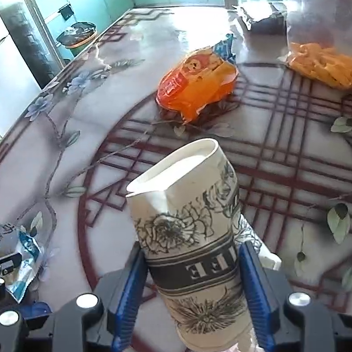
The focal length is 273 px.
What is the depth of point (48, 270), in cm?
25.4
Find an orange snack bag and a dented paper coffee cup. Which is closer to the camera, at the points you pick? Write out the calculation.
Orange snack bag: pixel (193, 86), depth ≈ 31.9 cm
Dented paper coffee cup: pixel (191, 238), depth ≈ 10.5 cm
Compare the depths: 10.5 < 31.9
Answer: dented paper coffee cup
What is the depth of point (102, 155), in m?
0.332
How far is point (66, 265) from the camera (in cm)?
25.5
